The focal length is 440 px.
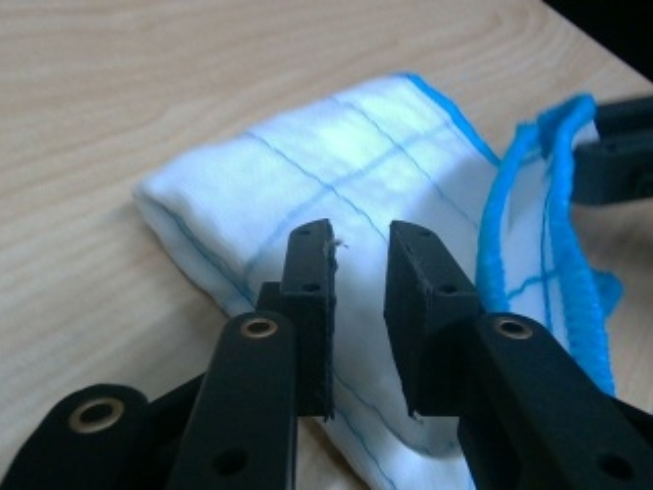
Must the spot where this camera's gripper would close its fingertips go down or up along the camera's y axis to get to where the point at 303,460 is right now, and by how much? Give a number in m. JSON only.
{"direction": "down", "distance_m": 0.045}

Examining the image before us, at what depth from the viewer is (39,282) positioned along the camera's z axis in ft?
0.388

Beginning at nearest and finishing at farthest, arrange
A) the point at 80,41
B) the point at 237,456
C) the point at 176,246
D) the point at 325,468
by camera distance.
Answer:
the point at 237,456
the point at 325,468
the point at 176,246
the point at 80,41

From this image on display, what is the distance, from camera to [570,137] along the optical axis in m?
0.134

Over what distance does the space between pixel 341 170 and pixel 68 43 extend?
12.2 cm

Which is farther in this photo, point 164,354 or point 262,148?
point 262,148

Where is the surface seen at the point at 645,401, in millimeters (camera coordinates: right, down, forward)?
(122, 60, 170)

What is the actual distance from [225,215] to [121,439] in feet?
0.268

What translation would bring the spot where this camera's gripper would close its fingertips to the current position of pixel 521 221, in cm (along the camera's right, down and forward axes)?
(4.4, -1.4, 0.5)

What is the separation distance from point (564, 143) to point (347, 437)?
0.336 feet

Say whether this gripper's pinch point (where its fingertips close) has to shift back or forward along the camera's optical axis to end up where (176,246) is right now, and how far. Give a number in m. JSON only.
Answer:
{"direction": "forward", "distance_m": 0.021}

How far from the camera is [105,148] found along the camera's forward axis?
0.150 m

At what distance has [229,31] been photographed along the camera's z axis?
21.3 centimetres

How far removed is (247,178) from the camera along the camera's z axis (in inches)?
5.46

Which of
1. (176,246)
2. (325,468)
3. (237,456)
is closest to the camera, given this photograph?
(237,456)

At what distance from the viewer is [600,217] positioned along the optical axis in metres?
0.231

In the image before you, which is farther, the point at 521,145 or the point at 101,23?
the point at 101,23

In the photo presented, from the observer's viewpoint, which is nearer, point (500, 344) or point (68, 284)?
point (500, 344)

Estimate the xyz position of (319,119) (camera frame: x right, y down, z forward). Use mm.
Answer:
(-3, -46, 163)

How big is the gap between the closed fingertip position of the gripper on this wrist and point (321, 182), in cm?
4.0

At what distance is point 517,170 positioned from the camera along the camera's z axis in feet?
0.430

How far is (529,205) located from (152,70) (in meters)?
0.152

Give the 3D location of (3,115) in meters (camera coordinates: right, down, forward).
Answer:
(-0.107, -0.043, 0.144)

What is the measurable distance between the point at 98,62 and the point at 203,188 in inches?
3.40

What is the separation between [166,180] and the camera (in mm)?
132

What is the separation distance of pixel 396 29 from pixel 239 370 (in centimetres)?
26.5

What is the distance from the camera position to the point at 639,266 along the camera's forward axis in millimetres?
218
